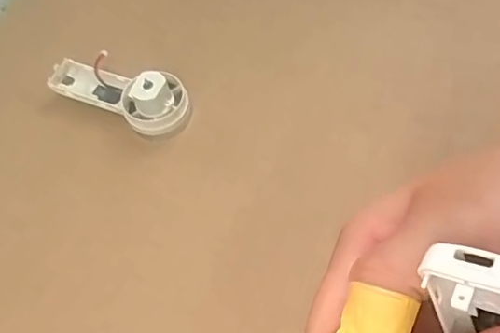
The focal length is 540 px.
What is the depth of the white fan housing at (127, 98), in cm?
33.8
